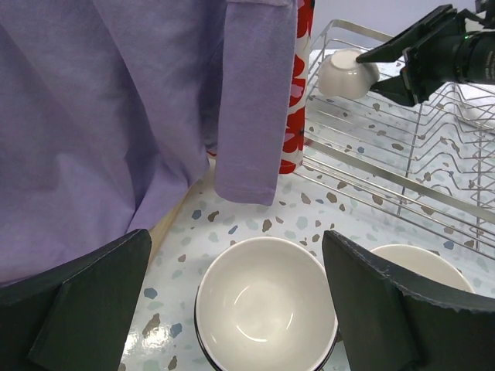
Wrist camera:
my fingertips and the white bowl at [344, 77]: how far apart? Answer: Close to 15.7 in.
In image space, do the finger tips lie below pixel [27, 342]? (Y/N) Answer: N.
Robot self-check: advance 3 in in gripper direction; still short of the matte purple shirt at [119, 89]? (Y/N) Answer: Y.
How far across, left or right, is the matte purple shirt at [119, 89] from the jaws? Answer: 3.8 in left, approximately.
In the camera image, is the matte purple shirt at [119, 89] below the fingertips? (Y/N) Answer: N.
